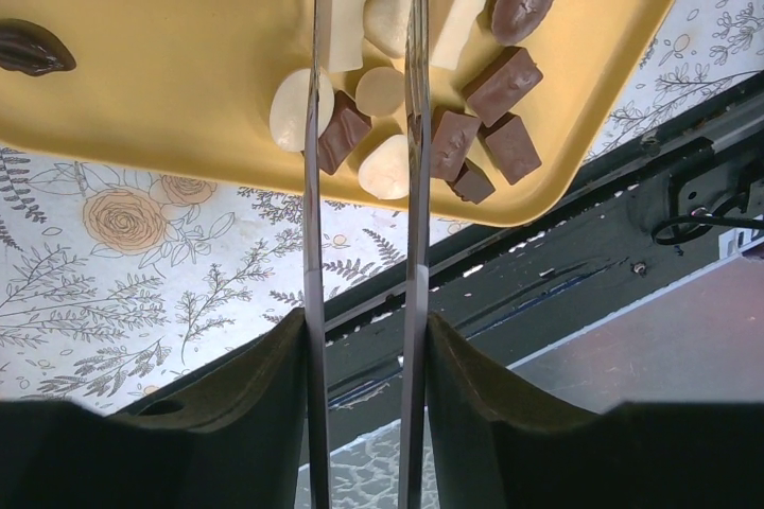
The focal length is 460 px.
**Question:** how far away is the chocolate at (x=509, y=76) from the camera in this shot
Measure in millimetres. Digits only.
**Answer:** 218

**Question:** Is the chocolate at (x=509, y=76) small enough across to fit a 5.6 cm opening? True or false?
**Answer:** true

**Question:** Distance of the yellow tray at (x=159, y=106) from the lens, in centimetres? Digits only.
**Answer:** 20.6

